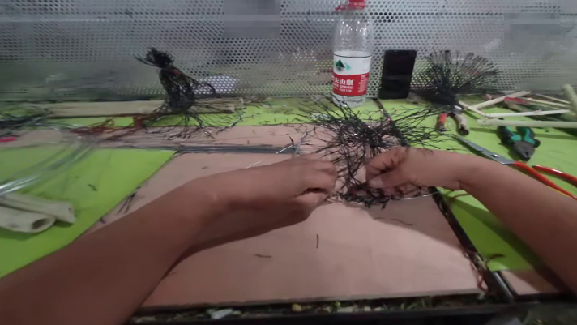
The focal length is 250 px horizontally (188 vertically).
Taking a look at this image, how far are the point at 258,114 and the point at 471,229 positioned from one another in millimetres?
527

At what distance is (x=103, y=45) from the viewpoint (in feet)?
3.625

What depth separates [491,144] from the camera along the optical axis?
415 mm

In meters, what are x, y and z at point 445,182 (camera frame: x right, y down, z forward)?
(0.175, 0.031, 0.266)

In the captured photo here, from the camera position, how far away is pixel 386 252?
277mm

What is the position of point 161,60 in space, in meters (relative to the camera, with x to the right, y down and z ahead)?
(-0.222, -0.241, 0.468)

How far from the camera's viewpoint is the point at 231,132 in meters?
0.567

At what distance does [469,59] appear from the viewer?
545 mm

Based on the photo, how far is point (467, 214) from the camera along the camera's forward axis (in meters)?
0.294

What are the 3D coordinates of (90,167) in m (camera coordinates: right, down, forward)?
(-0.313, 0.004, 0.492)

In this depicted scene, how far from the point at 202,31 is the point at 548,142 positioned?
116.4cm

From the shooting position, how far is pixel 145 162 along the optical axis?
0.487 meters

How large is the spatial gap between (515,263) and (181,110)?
66.8 cm

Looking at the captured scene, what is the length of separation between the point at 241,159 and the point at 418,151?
299 mm

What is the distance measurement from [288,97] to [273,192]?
521mm

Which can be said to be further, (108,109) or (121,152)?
(108,109)

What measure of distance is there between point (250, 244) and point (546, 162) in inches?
19.10

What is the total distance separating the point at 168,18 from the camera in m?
0.947

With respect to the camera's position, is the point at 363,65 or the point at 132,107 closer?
the point at 363,65

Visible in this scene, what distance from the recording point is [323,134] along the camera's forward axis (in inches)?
20.16
